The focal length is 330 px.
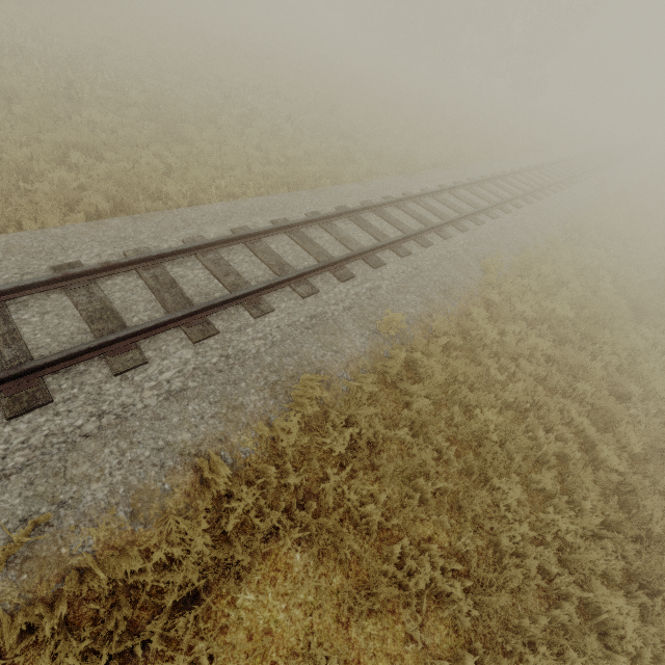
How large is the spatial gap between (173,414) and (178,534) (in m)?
1.41

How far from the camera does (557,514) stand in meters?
5.13

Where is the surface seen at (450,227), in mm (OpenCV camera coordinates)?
(3652, -3266, 10297)

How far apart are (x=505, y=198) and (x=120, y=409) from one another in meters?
14.1

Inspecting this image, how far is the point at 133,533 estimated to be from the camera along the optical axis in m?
3.63

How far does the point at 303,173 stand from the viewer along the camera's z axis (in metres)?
10.2

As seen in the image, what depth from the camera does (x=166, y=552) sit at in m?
3.38

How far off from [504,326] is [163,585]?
7875 mm

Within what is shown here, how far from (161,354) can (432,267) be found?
6.66m

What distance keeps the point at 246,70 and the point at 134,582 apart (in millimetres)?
23157

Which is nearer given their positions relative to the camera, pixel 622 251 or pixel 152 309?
pixel 152 309

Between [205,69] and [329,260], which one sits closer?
[329,260]

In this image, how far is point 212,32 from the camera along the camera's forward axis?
25.0 metres

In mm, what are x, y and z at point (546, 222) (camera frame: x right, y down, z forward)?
(8519, -4374, 13266)

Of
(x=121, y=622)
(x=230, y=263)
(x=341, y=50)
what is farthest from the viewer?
(x=341, y=50)

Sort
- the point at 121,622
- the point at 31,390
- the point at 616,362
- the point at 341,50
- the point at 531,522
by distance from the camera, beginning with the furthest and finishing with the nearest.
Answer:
the point at 341,50
the point at 616,362
the point at 531,522
the point at 31,390
the point at 121,622

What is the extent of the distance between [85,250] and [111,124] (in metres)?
7.46

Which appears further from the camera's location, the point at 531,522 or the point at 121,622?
the point at 531,522

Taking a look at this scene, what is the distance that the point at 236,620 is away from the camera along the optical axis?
3527 millimetres

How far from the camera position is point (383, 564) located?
14.0 ft

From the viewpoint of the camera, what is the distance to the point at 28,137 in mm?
8516

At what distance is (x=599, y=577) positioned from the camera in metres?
4.71
